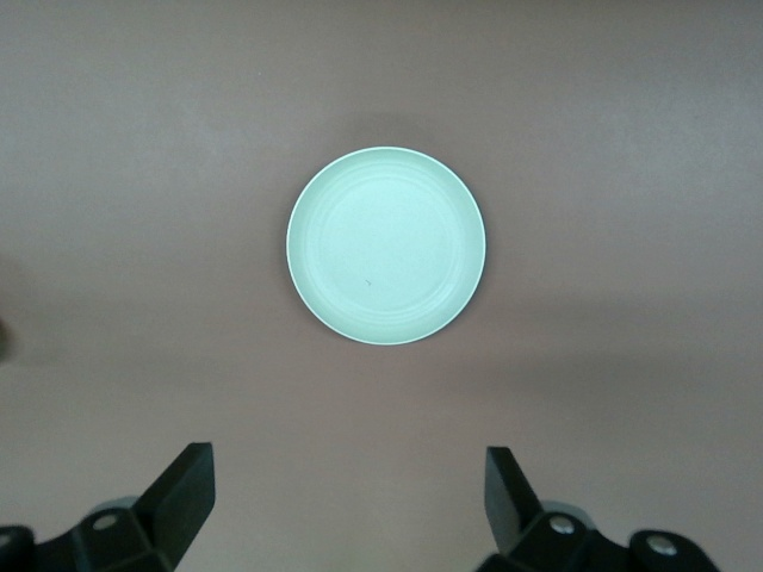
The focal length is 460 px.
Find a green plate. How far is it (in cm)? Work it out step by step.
Pixel: (385, 237)
Opposite edges: (287, 246), (484, 246)
Span in the image = 484 − 287 = 197 px
Real span ≈ 22.7 cm
Depth = focal length × real span / span in the image = 460 × 22.7 / 197 = 53.0 cm
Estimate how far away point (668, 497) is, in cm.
58.1
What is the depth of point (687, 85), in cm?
50.3
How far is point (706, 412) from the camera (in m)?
0.562
